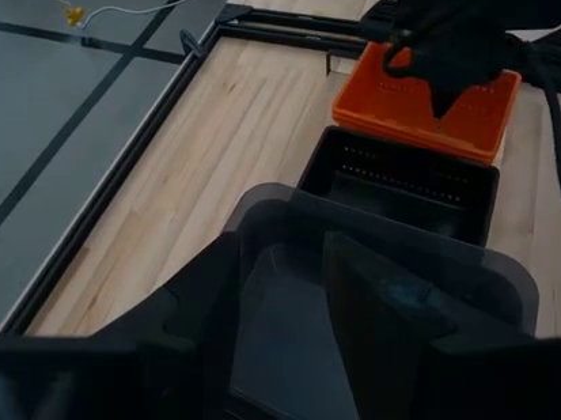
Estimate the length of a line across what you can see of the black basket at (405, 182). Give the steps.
Physical size ≈ 16.0 cm
Opposite edges: (311, 160), (493, 208)
Apparent size = √((493 − 311)² + (208 − 160)²) = 188 px
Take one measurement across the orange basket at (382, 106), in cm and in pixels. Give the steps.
Physical size ≈ 15.7 cm
Opposite edges: (348, 79), (507, 119)
Apparent size = √((507 − 348)² + (119 − 79)²) = 164 px
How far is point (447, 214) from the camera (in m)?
0.42
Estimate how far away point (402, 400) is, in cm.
6.7
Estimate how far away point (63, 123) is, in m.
2.01
